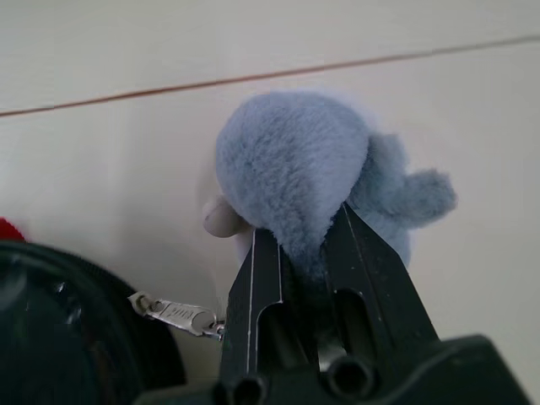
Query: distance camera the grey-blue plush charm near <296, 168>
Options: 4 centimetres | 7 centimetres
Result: 7 centimetres
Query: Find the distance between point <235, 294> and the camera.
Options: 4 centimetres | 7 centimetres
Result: 7 centimetres
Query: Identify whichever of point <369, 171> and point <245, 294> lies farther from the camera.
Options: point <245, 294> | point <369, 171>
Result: point <369, 171>
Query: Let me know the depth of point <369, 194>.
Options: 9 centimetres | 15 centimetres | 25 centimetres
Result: 9 centimetres
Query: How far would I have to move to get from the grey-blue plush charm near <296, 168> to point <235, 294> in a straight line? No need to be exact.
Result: 3 centimetres
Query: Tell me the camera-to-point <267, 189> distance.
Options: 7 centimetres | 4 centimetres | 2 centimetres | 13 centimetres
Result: 7 centimetres
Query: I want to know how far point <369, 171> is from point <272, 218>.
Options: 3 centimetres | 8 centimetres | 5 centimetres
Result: 3 centimetres
